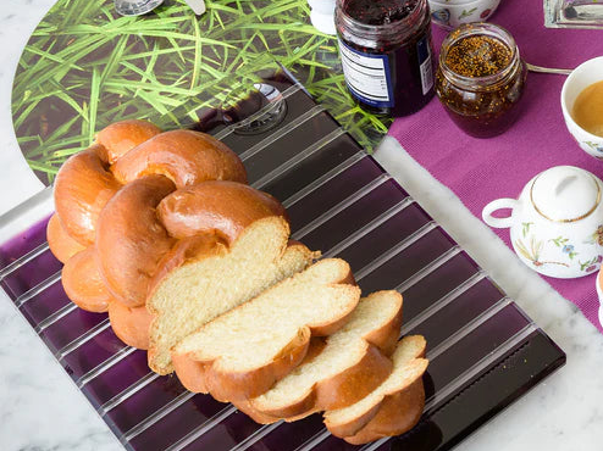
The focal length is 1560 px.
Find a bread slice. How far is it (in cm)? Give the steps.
Pixel: (267, 334)
Opposite edges: (184, 385), (350, 278)
Apparent size = √((350 - 184)² + (385 - 278)²) = 197 px
True size ≈ 14.0 cm
Depth = focal length · true size / apparent size = 1560 · 14.0 / 197 = 110.9 cm
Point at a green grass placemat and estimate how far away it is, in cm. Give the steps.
Pixel: (169, 66)
Opposite edges: (15, 84), (333, 44)
Apparent size = √((333 - 15)² + (84 - 44)²) = 321 px
True size ≈ 27.6 cm
Depth = focal length · true size / apparent size = 1560 · 27.6 / 321 = 134.1 cm
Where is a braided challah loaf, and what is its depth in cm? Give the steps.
Pixel: (227, 285)
Opposite edges: (62, 168), (414, 421)
Apparent size = √((414 - 62)² + (421 - 168)²) = 433 px
True size ≈ 30.9 cm
Depth = focal length · true size / apparent size = 1560 · 30.9 / 433 = 111.3 cm
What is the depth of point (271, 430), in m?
1.121
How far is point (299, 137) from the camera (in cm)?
126.4
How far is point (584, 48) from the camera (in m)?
1.282
